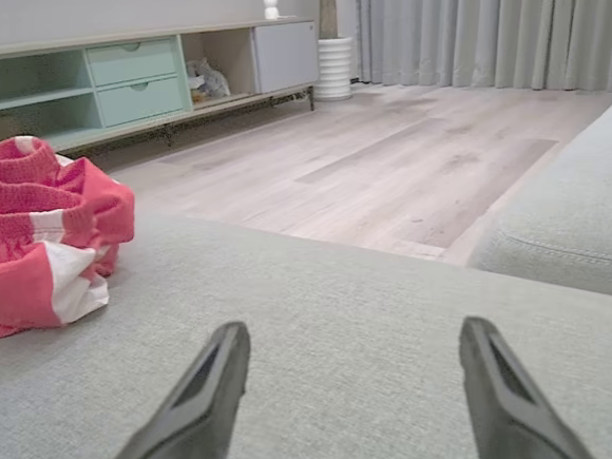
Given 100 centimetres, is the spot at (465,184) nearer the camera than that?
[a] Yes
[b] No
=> b
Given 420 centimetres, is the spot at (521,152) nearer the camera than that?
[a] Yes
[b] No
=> a
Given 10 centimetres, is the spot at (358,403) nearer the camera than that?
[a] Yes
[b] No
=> b
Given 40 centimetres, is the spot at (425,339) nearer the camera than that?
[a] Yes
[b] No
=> a
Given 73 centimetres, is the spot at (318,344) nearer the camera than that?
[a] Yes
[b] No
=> a
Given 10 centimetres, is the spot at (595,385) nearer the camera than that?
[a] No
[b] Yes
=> a
